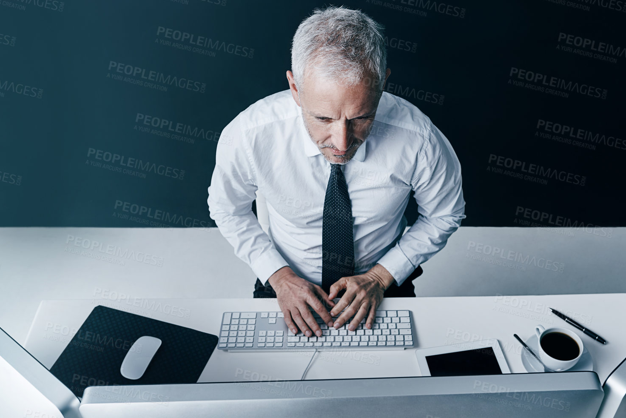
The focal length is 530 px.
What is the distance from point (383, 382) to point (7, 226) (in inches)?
101

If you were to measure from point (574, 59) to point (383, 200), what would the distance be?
120 cm

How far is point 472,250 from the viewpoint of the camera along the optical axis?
263 cm

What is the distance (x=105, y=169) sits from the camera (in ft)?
8.10

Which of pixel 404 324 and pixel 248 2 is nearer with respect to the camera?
pixel 404 324

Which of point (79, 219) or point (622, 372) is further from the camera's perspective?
point (79, 219)

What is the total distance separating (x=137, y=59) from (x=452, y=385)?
189 centimetres

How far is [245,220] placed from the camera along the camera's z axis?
64.4 inches

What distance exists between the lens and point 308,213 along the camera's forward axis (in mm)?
1561

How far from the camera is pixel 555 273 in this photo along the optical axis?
8.32 feet

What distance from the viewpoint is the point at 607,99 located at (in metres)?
2.25

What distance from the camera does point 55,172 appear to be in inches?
97.9

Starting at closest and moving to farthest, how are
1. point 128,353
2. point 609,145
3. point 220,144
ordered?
point 128,353, point 220,144, point 609,145

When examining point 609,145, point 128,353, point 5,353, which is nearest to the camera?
point 5,353

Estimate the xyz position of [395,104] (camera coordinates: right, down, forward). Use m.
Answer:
(0.23, -0.30, 1.50)

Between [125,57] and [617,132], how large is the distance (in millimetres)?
2160

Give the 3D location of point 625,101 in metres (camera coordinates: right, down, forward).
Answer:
(1.36, -0.47, 2.26)

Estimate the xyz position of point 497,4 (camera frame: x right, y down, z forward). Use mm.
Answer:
(703, -776, 2001)

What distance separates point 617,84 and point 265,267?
5.61ft

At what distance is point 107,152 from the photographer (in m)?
2.42

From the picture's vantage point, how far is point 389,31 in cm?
206

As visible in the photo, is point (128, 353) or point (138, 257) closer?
point (128, 353)

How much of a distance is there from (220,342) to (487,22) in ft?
5.17
